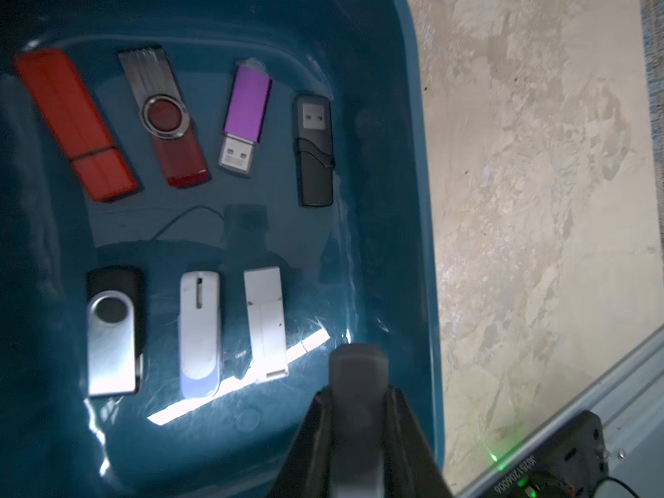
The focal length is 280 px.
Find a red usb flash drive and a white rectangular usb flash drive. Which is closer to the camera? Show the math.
Red usb flash drive: at (47, 72), depth ≈ 10.9 cm
White rectangular usb flash drive: at (198, 322), depth ≈ 13.3 cm
Compare the depths: 10.9 < 13.3
Closer: red usb flash drive
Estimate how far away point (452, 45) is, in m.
0.181
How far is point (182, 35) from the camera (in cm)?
12.6
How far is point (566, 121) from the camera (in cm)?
22.7
